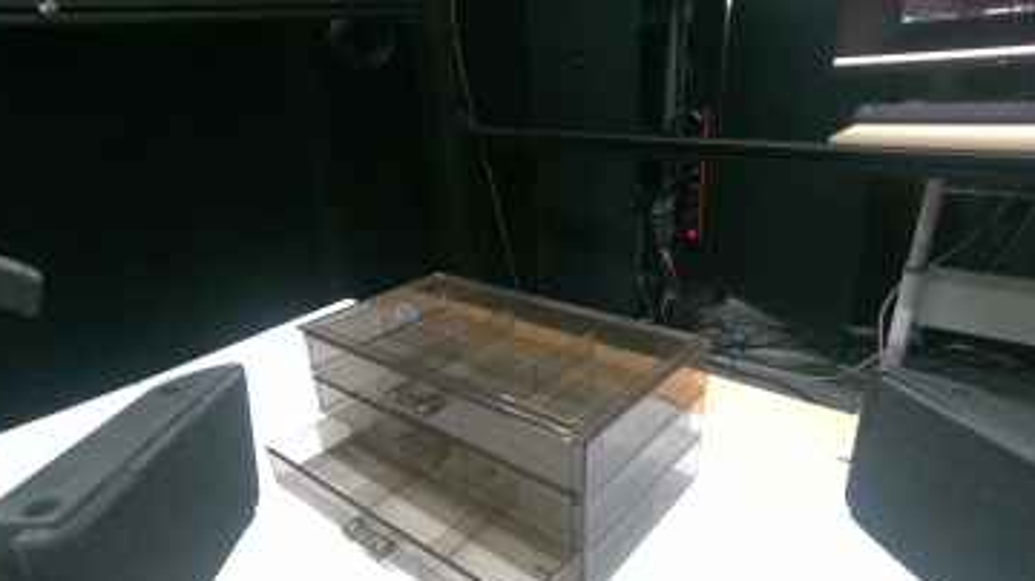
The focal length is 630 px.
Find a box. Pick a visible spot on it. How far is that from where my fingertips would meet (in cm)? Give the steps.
Where the fingertips would meet: at (529, 381), depth ≈ 11.2 cm
Box: at (490, 432), depth ≈ 32.6 cm
Ahead = object depth - fingertip depth = 32.6 - 11.2 = 21.4 cm
Right of the fingertips ≈ -0.3 cm
Down from the fingertips ≈ 3.9 cm
Total distance = sqrt(ahead^2 + right^2 + down^2) = sqrt(21.4^2 + (-0.3)^2 + 3.9^2) = 21.8 cm
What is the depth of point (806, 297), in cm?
178.4
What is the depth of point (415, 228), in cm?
153.0
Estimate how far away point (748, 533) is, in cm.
36.7
